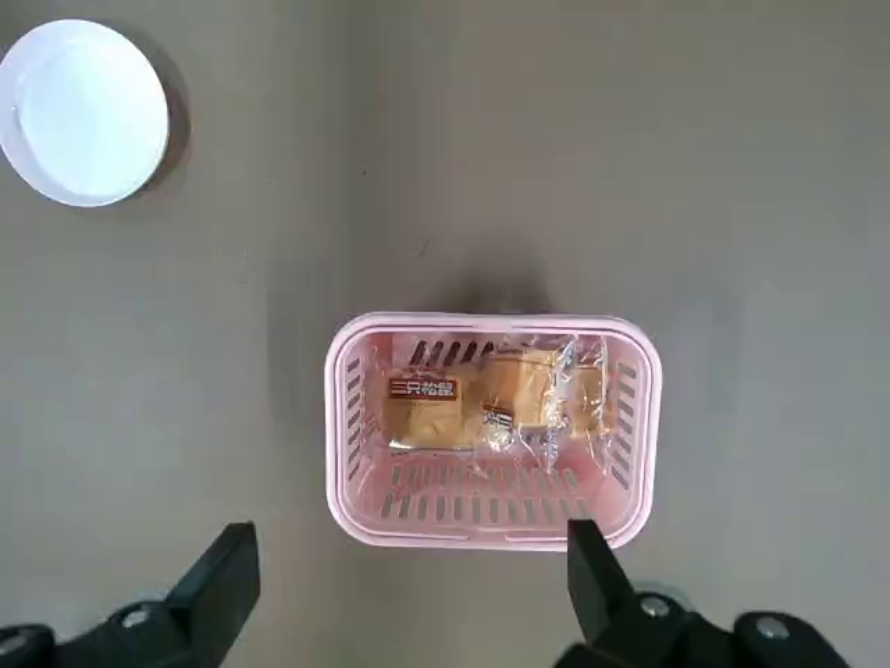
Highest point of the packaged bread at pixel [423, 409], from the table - 9 centimeters
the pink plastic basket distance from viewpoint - 52 centimeters
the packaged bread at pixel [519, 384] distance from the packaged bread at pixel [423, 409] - 10 centimeters
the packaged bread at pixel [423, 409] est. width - 8 centimeters
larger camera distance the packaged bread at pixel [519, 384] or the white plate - the white plate
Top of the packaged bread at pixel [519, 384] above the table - 12 centimeters
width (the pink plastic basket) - 28 centimeters
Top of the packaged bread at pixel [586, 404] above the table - 11 centimeters
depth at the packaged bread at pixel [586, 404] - 49 centimeters
